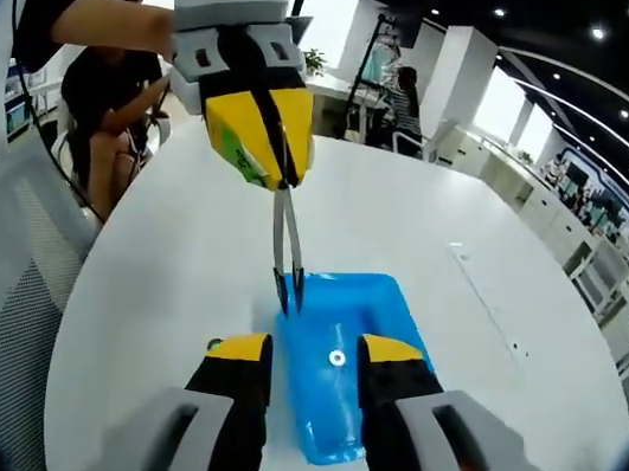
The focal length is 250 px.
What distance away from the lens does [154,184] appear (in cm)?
34.8

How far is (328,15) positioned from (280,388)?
4512mm

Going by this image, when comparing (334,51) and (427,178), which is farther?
(334,51)

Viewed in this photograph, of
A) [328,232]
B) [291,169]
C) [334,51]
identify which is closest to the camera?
[291,169]

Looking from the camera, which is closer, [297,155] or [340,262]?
[297,155]

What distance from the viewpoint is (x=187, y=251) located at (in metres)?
0.27

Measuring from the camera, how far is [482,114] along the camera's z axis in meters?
3.55

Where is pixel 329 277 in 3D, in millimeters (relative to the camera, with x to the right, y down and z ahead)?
(15, 40, 238)

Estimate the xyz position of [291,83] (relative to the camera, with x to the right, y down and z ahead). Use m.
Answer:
(-0.011, -0.075, 0.107)

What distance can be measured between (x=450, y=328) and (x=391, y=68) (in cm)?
196.8

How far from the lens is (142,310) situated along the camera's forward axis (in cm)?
20.0

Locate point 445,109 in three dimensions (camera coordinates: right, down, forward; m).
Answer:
(2.094, -1.982, 3.211)

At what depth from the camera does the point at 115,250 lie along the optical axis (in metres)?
0.24

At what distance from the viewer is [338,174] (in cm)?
53.2

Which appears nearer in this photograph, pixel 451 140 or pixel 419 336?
pixel 419 336

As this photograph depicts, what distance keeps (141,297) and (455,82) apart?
4.33 m

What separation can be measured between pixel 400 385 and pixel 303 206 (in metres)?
0.35

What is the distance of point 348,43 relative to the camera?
3.20 metres

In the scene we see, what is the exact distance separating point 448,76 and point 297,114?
436.7 cm

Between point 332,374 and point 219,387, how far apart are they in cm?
17.1

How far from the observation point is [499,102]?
3397 mm

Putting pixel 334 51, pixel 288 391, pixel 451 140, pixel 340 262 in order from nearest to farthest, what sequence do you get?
pixel 288 391, pixel 340 262, pixel 451 140, pixel 334 51

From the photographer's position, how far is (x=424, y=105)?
11.817 feet
